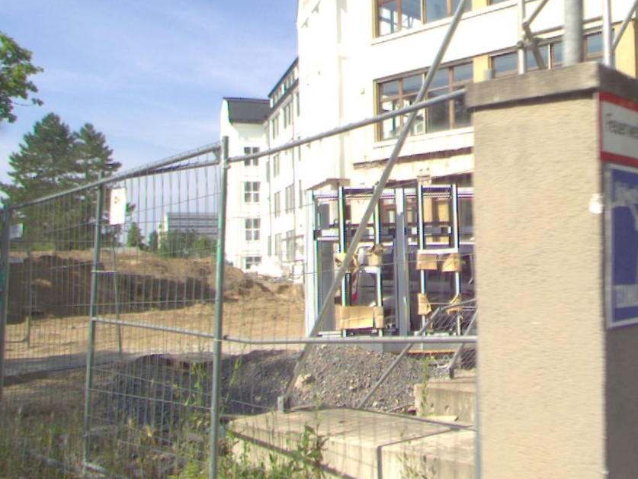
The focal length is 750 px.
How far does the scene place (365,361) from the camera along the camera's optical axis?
8646 millimetres

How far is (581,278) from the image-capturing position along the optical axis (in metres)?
2.20

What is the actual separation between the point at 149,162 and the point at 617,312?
3.04 metres

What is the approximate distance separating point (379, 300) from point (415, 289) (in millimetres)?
2088

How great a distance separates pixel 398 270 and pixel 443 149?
736 inches

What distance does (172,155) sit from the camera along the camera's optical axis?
14.1 ft

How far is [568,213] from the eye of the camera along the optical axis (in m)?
2.23

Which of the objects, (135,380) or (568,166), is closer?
(568,166)

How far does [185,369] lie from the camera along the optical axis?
1079 centimetres

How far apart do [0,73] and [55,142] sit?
62621mm

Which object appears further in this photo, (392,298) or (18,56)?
(18,56)

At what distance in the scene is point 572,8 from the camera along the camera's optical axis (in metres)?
2.47

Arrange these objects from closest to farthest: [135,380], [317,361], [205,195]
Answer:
[205,195] < [317,361] < [135,380]

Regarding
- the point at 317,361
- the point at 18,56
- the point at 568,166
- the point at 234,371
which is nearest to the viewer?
the point at 568,166

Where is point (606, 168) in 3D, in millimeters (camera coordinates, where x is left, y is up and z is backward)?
(-874, 211, -2171)

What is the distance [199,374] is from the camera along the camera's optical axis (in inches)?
398

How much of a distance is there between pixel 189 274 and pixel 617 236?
31.9 m

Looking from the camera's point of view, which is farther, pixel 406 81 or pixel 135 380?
pixel 406 81

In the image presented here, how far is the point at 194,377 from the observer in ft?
33.1

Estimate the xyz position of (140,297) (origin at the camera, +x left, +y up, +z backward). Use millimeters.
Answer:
(6288, -2001, -28934)

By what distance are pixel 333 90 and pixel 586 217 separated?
42.5 m

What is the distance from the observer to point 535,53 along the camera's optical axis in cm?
402

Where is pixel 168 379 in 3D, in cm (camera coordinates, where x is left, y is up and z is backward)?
(187, -173, -1015)
